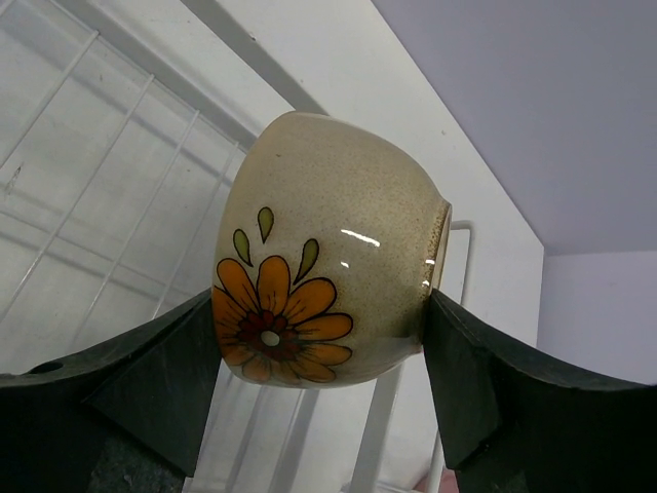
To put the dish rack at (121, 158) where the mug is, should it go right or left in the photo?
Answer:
right
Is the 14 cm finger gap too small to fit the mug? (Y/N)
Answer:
N
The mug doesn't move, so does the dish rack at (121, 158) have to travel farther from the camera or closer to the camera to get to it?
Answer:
closer
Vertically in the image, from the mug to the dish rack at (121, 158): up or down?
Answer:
up
